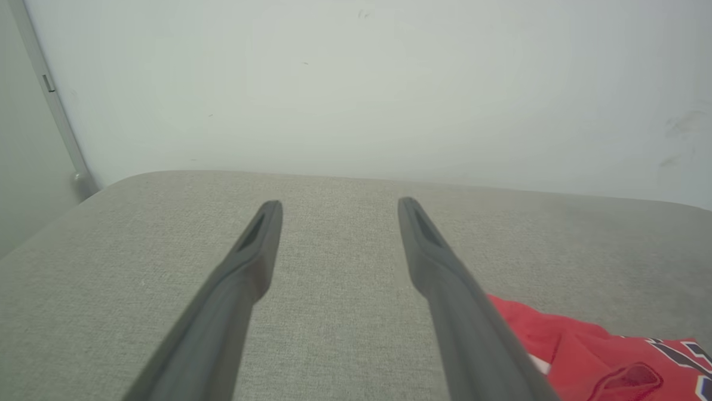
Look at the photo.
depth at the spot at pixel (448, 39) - 54.8 cm.
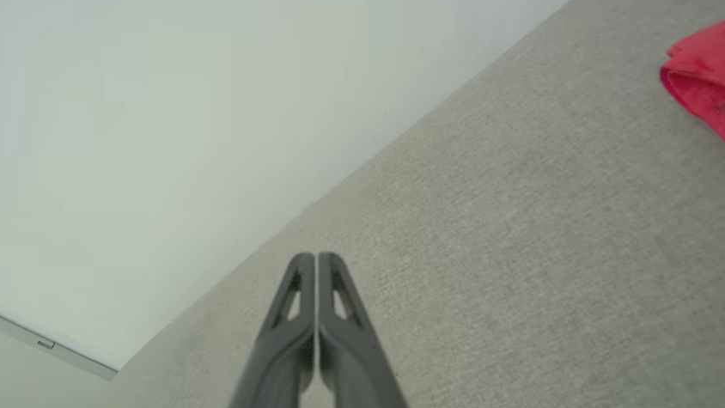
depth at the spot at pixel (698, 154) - 21.5 cm.
